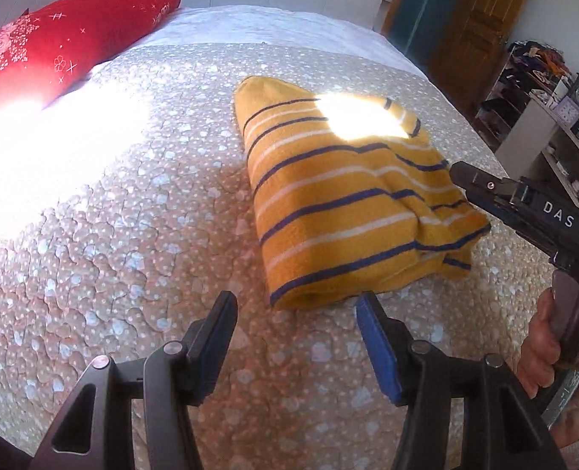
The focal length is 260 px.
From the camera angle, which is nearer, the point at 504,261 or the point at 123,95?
the point at 504,261

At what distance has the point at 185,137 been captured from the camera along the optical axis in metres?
0.282

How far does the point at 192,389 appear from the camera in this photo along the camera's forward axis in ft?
0.211

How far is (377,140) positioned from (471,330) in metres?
0.205

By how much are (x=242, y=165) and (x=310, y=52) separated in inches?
18.51

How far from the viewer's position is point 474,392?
5.6 cm

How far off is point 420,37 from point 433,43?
17.5 cm

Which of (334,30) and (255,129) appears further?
(334,30)

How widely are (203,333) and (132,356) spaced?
0.378 feet

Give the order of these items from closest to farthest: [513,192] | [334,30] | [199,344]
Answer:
[199,344]
[513,192]
[334,30]

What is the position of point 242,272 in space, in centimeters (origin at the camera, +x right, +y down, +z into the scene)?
(-3.7, 3.0, 20.2)

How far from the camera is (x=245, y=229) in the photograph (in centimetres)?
22.6

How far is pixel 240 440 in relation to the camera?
0.130 meters

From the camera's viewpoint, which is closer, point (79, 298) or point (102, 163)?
point (79, 298)

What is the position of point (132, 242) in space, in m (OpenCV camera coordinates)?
(-0.137, 0.007, 0.199)

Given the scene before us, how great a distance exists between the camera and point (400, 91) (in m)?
0.475

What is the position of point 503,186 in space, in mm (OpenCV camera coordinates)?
(142, -31, 129)

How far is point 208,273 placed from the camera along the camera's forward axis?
0.196 meters

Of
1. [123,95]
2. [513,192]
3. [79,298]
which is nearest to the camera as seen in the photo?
[513,192]

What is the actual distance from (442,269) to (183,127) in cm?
33.3

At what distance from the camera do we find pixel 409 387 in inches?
2.43

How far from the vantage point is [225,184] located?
250 mm

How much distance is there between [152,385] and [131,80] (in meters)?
0.503
